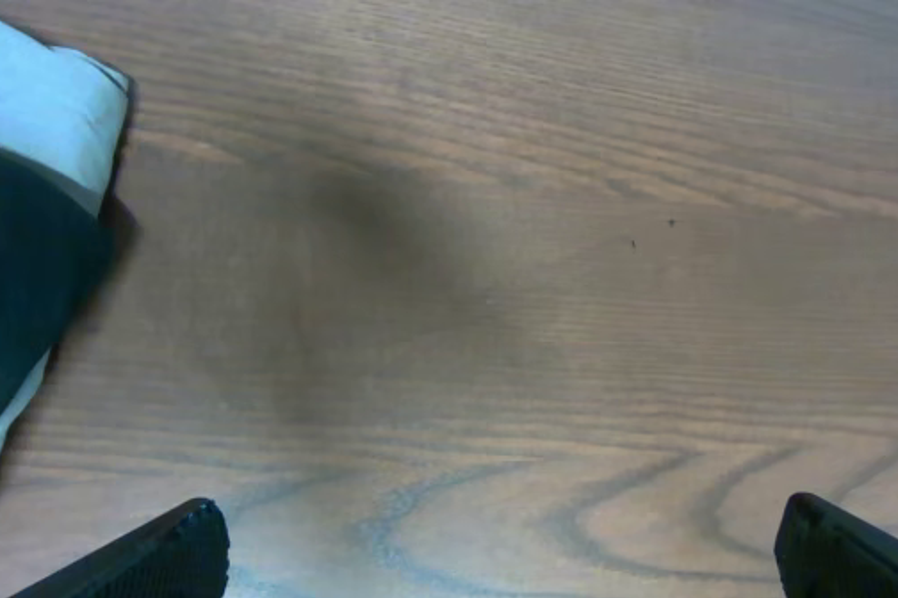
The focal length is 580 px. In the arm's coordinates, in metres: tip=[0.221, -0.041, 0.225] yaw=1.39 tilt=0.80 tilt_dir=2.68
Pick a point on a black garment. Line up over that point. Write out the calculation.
Black garment: pixel (13, 248)
Spot straight below the gripper: (366, 506)
Error right in the picture ≈ -0.159 m
Error up in the picture ≈ 0.102 m
Picture right, in the arm's axes = (cos(yaw), sin(yaw)) = (cos(1.39), sin(1.39)) = (0.180, 0.984)
Picture up, in the arm's axes = (-sin(yaw), cos(yaw)) = (-0.984, 0.180)
Move = error right * picture right + error up * picture up = -0.159 * (0.180, 0.984) + 0.102 * (-0.984, 0.180) = (-0.129, -0.138) m
New position = tip + move = (0.221, -0.041) + (-0.129, -0.138) = (0.092, -0.179) m
Length of the move = sqrt((-0.129)^2 + (-0.138)^2) = 0.189 m
Lined up already (within 0.02 m)? 0.189 >= 0.02, so no
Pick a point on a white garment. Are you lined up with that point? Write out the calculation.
White garment: pixel (16, 91)
Spot straight below the gripper: (366, 506)
Error right in the picture ≈ -0.185 m
Error up in the picture ≈ 0.190 m
Picture right, in the arm's axes = (cos(yaw), sin(yaw)) = (cos(1.39), sin(1.39)) = (0.180, 0.984)
Picture up, in the arm's axes = (-sin(yaw), cos(yaw)) = (-0.984, 0.180)
Move = error right * picture right + error up * picture up = -0.185 * (0.180, 0.984) + 0.190 * (-0.984, 0.180) = (-0.220, -0.148) m
New position = tip + move = (0.221, -0.041) + (-0.220, -0.148) = (0.001, -0.189) m
Length of the move = sqrt((-0.220)^2 + (-0.148)^2) = 0.265 m
Lined up (within 0.02 m)? 0.265 >= 0.02, so no
